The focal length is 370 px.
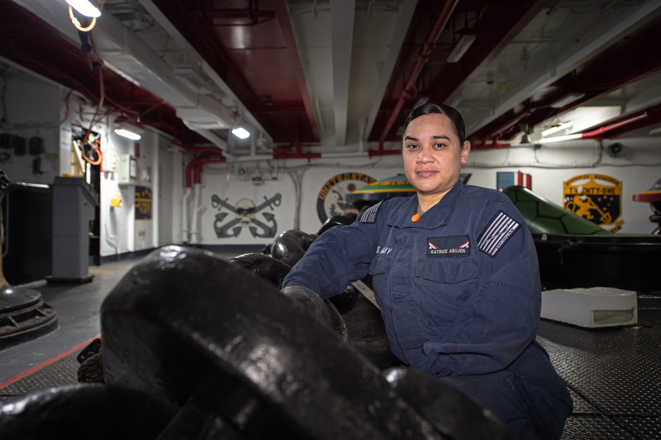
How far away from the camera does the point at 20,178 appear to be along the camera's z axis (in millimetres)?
5391

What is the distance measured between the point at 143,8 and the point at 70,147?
2.89 meters

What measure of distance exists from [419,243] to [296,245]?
0.93 meters

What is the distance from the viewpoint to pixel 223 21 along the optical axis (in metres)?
4.18

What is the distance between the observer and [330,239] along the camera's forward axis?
1.22 meters

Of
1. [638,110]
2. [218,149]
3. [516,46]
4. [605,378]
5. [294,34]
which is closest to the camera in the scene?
[605,378]

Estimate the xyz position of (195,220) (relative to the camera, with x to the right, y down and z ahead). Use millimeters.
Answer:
(-3560, 0, 9867)

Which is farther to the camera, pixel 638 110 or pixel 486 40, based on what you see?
pixel 638 110

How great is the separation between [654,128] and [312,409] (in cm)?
1125

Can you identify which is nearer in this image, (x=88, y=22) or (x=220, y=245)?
(x=88, y=22)

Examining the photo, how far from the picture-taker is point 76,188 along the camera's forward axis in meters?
4.73

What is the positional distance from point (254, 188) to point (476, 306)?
369 inches

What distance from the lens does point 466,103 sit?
728 cm

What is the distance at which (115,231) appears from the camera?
7129mm

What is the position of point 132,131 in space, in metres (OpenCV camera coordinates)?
(-3.65, -1.63, 6.90)

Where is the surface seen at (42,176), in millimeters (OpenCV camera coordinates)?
(-4208, -637, 5457)

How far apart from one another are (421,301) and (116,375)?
0.76m

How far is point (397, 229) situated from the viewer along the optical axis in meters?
1.22

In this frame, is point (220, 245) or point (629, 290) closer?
point (629, 290)

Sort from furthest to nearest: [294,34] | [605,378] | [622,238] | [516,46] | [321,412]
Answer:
1. [516,46]
2. [294,34]
3. [622,238]
4. [605,378]
5. [321,412]

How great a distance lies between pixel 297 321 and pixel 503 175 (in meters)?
10.1

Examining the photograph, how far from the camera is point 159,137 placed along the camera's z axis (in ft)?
29.5

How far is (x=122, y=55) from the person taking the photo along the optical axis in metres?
4.08
